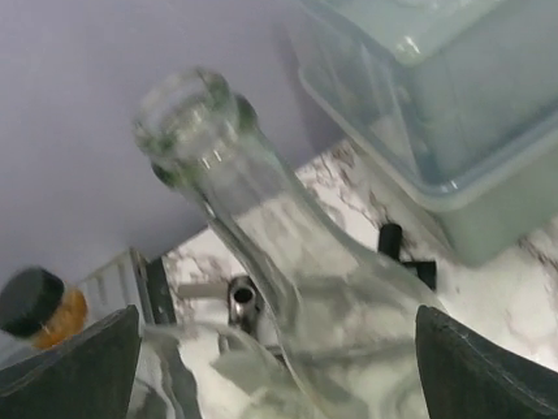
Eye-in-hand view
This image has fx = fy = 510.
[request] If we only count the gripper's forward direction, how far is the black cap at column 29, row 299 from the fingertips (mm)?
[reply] 31 mm
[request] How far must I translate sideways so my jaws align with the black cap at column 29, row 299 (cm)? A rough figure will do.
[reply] 10 cm to the left
